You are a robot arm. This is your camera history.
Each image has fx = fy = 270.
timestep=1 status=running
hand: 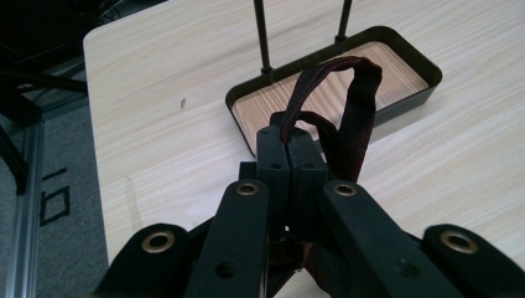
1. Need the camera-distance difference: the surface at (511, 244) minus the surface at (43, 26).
-958mm
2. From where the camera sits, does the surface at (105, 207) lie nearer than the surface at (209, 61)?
Yes
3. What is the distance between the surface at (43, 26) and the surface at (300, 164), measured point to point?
1548mm
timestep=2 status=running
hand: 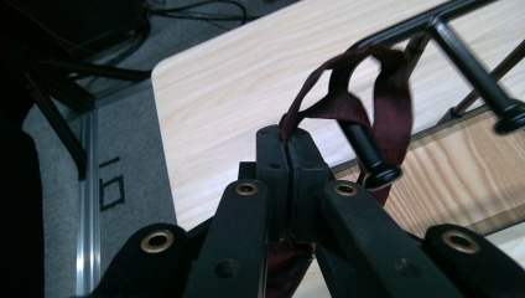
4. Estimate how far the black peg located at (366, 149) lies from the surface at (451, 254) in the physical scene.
35mm
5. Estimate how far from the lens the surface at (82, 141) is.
1189mm
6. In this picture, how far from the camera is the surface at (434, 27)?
104mm
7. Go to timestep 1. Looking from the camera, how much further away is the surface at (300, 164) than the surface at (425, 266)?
35mm
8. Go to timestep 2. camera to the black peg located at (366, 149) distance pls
82mm
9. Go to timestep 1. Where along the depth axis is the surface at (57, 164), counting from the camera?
1071mm
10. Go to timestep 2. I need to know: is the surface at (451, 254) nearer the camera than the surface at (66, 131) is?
Yes
